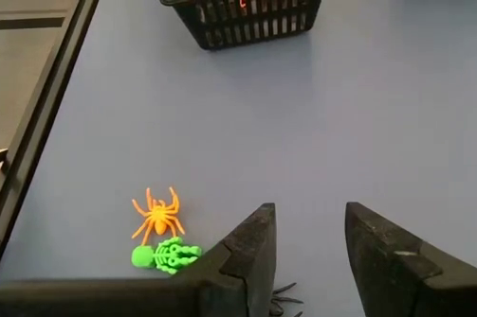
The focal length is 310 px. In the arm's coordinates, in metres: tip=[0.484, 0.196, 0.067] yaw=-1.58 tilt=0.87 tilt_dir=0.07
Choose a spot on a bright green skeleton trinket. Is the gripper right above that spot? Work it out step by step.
Bright green skeleton trinket: pixel (173, 255)
Going straight down, the gripper lands at: (309, 260)
Error right in the image ≈ -0.070 m
Error up in the image ≈ 0.000 m
Image right, in the arm's axes = (cos(yaw), sin(yaw)) = (cos(-1.58), sin(-1.58)) = (-0.009, -1.000)
Image up, in the arm's axes = (-sin(yaw), cos(yaw)) = (1.000, -0.009)
Move = error right · image right + error up · image up = -0.070 · (-0.009, -1.000) + 0.000 · (1.000, -0.009) = (0.001, 0.070) m
Goal = tip + move = (0.484, 0.196) + (0.001, 0.070) = (0.485, 0.266) m
Distance to move = √(0.001² + 0.070²) = 0.070 m
Lined up (within 0.02 m)? 0.070 ≥ 0.02, so no
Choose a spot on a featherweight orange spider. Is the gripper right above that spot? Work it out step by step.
Featherweight orange spider: pixel (160, 217)
Going straight down, the gripper lands at: (309, 260)
Error right in the image ≈ -0.082 m
Error up in the image ≈ 0.022 m
Image right, in the arm's axes = (cos(yaw), sin(yaw)) = (cos(-1.58), sin(-1.58)) = (-0.009, -1.000)
Image up, in the arm's axes = (-sin(yaw), cos(yaw)) = (1.000, -0.009)
Move = error right · image right + error up · image up = -0.082 · (-0.009, -1.000) + 0.022 · (1.000, -0.009) = (0.023, 0.082) m
Goal = tip + move = (0.484, 0.196) + (0.023, 0.082) = (0.507, 0.278) m
Distance to move = √(0.023² + 0.082²) = 0.085 m
Lined up (within 0.02 m)? 0.085 ≥ 0.02, so no
